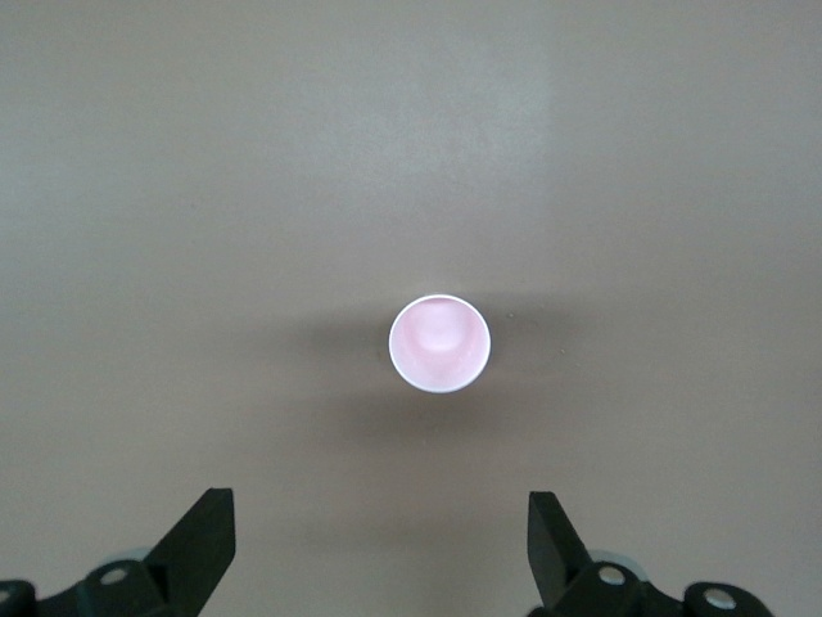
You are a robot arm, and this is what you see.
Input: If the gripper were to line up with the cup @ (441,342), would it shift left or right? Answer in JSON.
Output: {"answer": "right"}
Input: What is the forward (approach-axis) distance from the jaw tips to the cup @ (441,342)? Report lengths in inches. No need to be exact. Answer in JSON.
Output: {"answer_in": 11}
